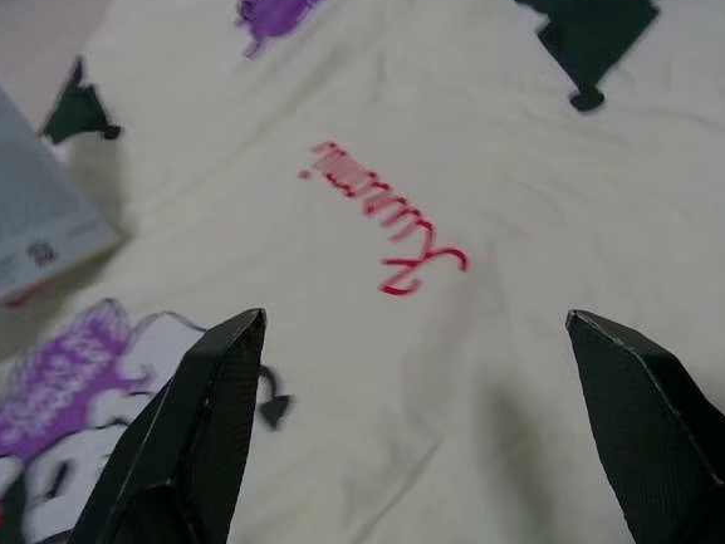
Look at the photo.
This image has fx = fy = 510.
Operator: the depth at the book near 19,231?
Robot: 0.335 m
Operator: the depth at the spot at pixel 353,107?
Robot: 0.348 m
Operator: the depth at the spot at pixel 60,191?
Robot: 0.359 m
